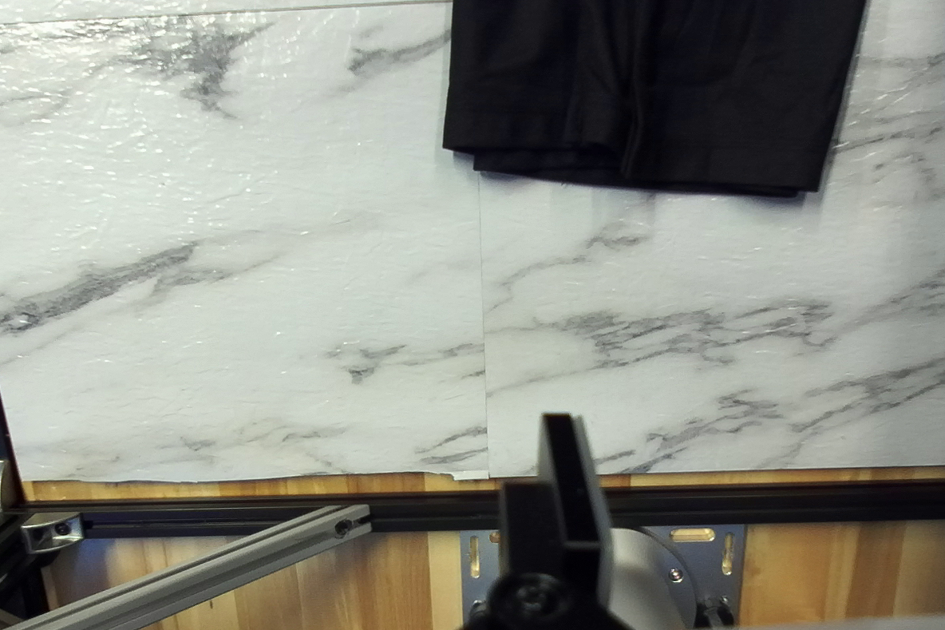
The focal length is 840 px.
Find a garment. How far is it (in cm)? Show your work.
Pixel: (668, 93)
Endpoints: (448, 96), (842, 96)
Apparent size = 842 − 448 = 394 px
Physical size ≈ 20.8 cm
Depth = focal length × physical size / apparent size = 840 × 20.8 / 394 = 44.3 cm
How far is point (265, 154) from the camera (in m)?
0.477
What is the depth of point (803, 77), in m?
0.445
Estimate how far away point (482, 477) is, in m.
0.540
